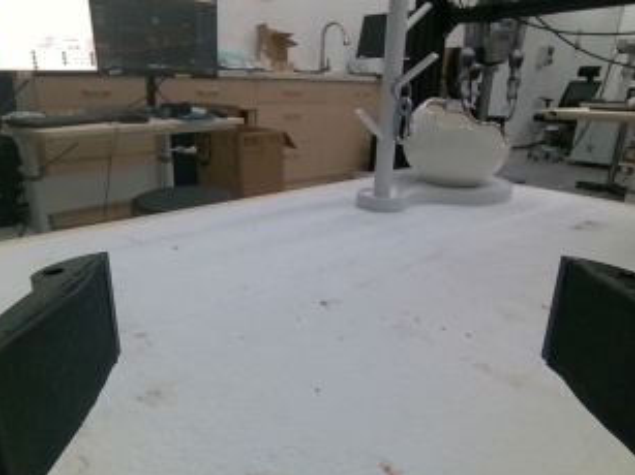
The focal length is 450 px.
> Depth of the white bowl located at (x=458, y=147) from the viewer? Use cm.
It's about 53.9 centimeters away.
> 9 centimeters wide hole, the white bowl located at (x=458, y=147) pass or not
No.
